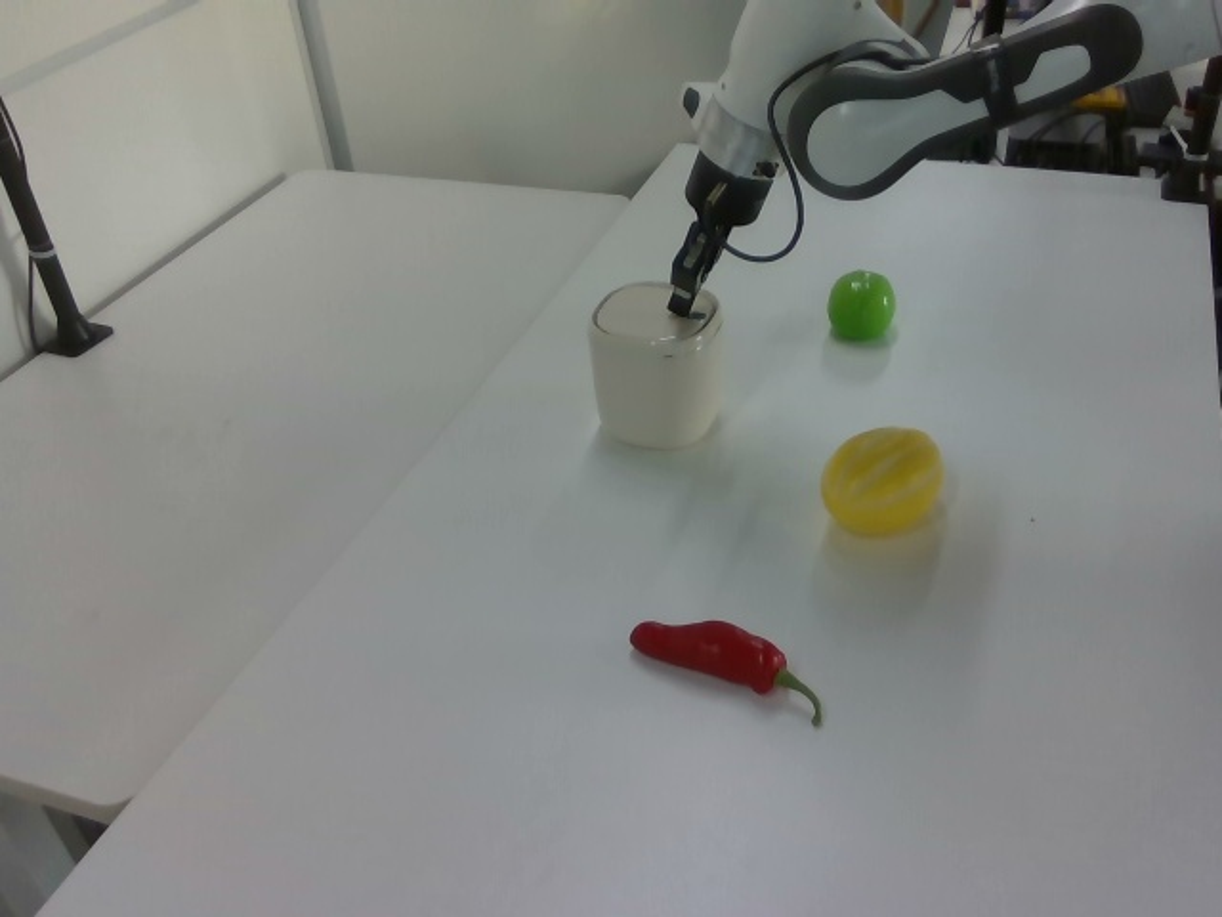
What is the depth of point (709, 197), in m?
1.064
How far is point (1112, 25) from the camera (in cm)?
81.9
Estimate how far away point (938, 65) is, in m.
0.866
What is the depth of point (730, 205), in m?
1.062
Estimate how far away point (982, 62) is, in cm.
84.8
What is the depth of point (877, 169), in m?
0.900
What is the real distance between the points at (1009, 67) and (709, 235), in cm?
31.9
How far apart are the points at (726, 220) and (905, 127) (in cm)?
22.9
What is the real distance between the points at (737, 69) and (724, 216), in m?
0.135
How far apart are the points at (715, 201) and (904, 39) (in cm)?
21.0
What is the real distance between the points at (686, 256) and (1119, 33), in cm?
40.7
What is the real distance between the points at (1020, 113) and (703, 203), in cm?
30.3
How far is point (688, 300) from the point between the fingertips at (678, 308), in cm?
2.1
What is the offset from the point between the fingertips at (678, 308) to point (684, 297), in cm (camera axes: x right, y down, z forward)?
0.4, -0.8, -2.7
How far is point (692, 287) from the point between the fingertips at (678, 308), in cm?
6.7
